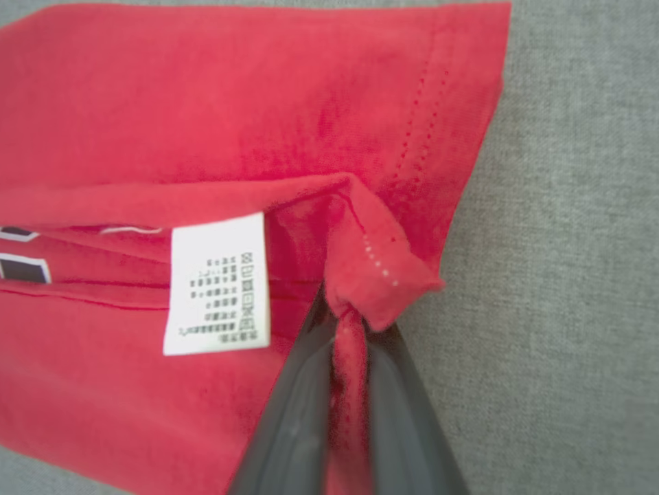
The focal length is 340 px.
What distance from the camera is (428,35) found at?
79mm

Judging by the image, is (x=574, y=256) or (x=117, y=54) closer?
(x=574, y=256)

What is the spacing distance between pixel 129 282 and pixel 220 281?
0.047 m

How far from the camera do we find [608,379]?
0.078 m

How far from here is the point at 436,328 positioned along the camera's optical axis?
0.090m

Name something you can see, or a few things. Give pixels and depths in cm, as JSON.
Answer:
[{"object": "white care label", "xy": [217, 283], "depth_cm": 8.4}]

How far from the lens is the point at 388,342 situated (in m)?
0.072

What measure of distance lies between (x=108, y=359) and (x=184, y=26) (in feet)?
0.329

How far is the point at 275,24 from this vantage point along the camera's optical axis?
0.298 feet

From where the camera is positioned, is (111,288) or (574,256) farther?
(111,288)

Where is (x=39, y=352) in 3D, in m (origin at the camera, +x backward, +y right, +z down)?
(-0.113, -0.093, 0.034)

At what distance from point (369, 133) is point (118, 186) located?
75mm

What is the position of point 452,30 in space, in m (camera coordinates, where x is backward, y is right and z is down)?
(-0.077, 0.029, -0.052)

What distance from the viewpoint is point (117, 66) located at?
10.5cm

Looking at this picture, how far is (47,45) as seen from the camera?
111mm

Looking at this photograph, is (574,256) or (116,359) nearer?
(574,256)

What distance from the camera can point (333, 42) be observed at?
0.277ft
